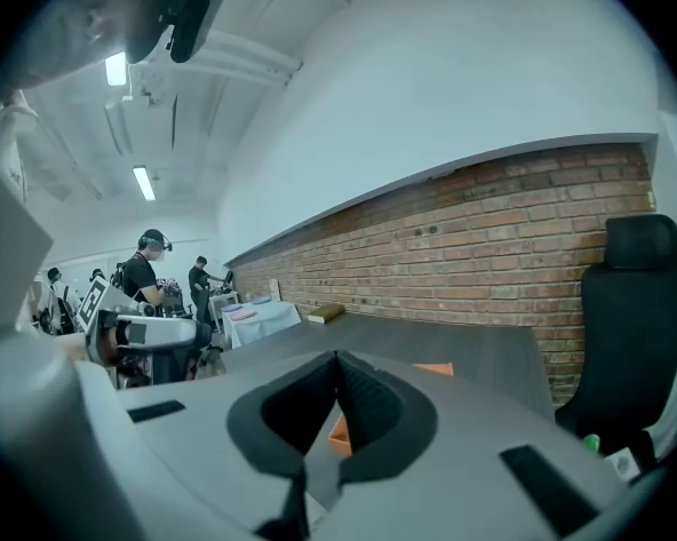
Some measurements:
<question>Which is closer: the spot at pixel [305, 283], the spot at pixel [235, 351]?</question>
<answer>The spot at pixel [235, 351]</answer>
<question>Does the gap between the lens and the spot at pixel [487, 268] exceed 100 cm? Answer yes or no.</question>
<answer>No</answer>
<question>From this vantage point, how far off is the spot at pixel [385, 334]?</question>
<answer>74.9 cm</answer>
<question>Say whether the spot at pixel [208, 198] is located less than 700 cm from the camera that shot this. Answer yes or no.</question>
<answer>Yes</answer>
